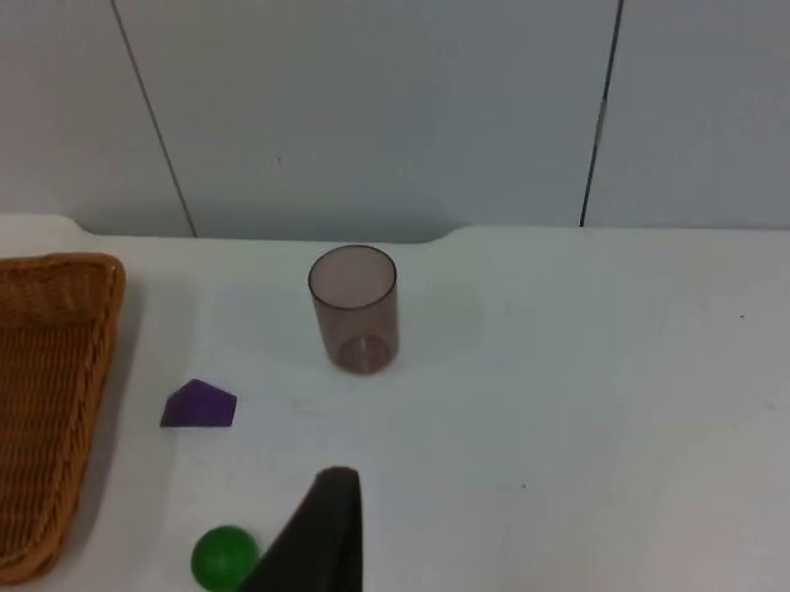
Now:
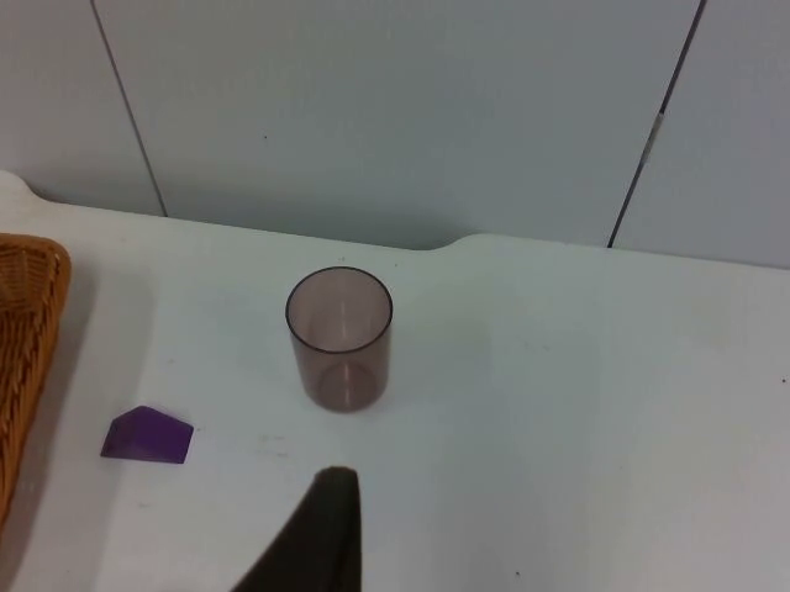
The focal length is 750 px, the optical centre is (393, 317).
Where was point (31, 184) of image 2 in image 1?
[80, 222]
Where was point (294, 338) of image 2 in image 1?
[316, 303]
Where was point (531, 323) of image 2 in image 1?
[518, 293]
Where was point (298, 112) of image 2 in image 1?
[303, 132]
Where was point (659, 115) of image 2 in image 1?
[603, 101]
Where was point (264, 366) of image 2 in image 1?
[292, 347]
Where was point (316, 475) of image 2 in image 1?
[344, 426]
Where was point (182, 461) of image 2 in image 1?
[229, 425]
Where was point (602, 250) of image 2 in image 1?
[575, 229]
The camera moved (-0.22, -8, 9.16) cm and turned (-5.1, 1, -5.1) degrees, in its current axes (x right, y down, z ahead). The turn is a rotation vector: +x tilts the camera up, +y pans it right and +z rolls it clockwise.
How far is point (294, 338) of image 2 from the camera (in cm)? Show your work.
Match in image 1: (316, 303)
Lens distortion: small
Without the rotation = (316, 303) rotated by (5.1, -1, 5.1) degrees = (307, 228)
Disparity in y = 228 - 338 = -110 px
Pixels from centre = 228 - 317 = -89 px
Depth = (focal length × move down - pixels from centre × move ahead) / disparity = (750 × (-8) - (-89) × 9.16) / (-110) = (-6000 - (-815.24)) / (-110) = -5184.76 / (-110) = 47.1 cm
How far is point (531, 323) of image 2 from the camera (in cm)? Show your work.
Match in image 1: (518, 293)
Lens distortion: small
Without the rotation = (518, 293) rotated by (5.1, -1, 5.1) degrees = (510, 237)
Disparity in y = 237 - 323 = -86 px
Pixels from centre = 237 - 317 = -80 px
Depth = (focal length × move down - pixels from centre × move ahead) / disparity = (750 × (-8) - (-80) × 9.16) / (-86) = (-6000 - (-732.8)) / (-86) = -5267.2 / (-86) = 61.2 cm
